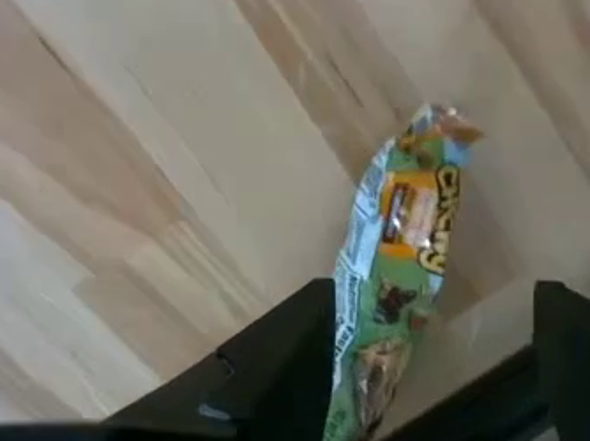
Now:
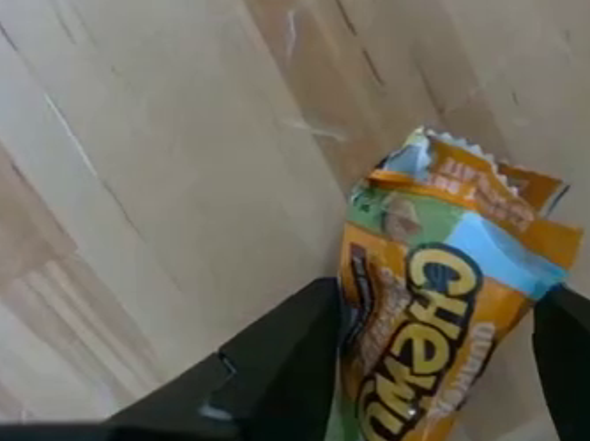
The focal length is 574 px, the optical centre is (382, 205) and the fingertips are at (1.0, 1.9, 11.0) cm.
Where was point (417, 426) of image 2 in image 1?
[413, 303]
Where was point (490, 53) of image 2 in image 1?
[426, 76]
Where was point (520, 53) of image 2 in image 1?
[445, 73]
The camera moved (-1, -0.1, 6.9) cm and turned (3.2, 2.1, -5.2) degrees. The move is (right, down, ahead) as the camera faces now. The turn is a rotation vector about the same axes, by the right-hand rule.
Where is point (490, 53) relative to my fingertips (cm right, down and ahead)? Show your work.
In image 1: (426, 76)
Lens distortion: small
With the camera's turn undone = (426, 76) rotated by (-3.2, -2.1, 5.2) degrees = (414, 113)
Disparity in x = 414 − 490 = -76 px
Pixels from centre = 414 − 382 = 32 px
Depth = (focal length × move right − pixels from centre × move ahead) ÷ disparity = (574 × (-1) − 32 × 6.9) ÷ (-76) = (-574 − 220.8) ÷ (-76) = -794.8 ÷ (-76) = 10.5 cm
Right of the camera = (x − centre x) × depth ÷ focal length = (490 − 382) × 10.5 ÷ 574 = 2.0 cm
Down from the camera = (y − centre y) × depth ÷ focal length = (53 − 205) × 10.5 ÷ 574 = -2.8 cm
Offset = (right, down, depth) − fingertips = (2.0, -2.8, 10.5) − (1.0, 1.9, 11.0) = (1.0, -4.7, -0.5) cm
Between the fingers? no
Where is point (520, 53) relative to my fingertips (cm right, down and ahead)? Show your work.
In image 1: (445, 73)
Lens distortion: small
With the camera's turn undone = (445, 73) rotated by (-3.2, -2.1, 5.2) degrees = (433, 112)
Disparity in x = 433 − 520 = -87 px
Pixels from centre = 433 − 382 = 51 px
Depth = (focal length × move right − pixels from centre × move ahead) ÷ disparity = (574 × (-1) − 51 × 6.9) ÷ (-87) = (-574 − 351.9) ÷ (-87) = -925.9 ÷ (-87) = 10.6 cm
Right of the camera = (x − centre x) × depth ÷ focal length = (520 − 382) × 10.6 ÷ 574 = 2.5 cm
Down from the camera = (y − centre y) × depth ÷ focal length = (53 − 205) × 10.6 ÷ 574 = -2.8 cm
Offset = (right, down, depth) − fingertips = (2.5, -2.8, 10.6) − (1.0, 1.9, 11.0) = (1.5, -4.7, -0.4) cm
Between the fingers? no
